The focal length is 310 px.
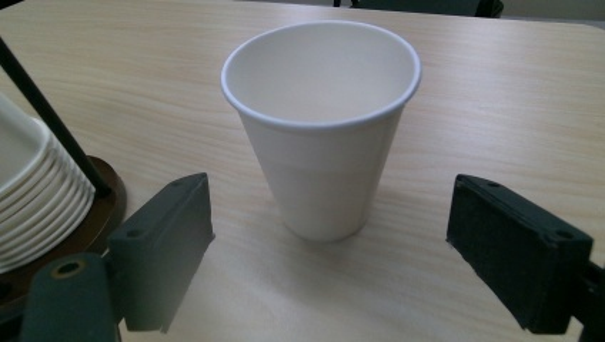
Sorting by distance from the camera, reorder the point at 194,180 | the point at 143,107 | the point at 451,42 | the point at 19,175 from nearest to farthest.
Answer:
the point at 194,180 < the point at 19,175 < the point at 143,107 < the point at 451,42

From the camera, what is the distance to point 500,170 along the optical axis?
0.19 meters

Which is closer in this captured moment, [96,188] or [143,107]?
[96,188]

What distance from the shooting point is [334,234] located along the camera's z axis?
0.16 meters

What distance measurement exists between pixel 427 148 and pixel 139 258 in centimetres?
18.5

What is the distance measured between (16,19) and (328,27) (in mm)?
535

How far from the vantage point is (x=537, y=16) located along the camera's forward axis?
1.14m

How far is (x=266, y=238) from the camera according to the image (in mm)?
168

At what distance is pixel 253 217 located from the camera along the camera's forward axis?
0.18 m

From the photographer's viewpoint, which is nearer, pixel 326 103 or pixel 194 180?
pixel 194 180

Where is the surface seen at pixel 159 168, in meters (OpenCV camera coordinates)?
(-0.098, -0.001, 0.212)

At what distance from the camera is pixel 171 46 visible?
34.4 centimetres

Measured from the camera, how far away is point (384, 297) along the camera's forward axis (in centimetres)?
14.2

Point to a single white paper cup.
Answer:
(321, 121)

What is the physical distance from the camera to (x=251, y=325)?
0.14 m

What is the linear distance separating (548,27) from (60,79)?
49.2 centimetres

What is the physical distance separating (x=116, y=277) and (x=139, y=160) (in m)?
0.18

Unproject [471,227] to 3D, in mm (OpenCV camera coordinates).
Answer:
(48, 16, 87)
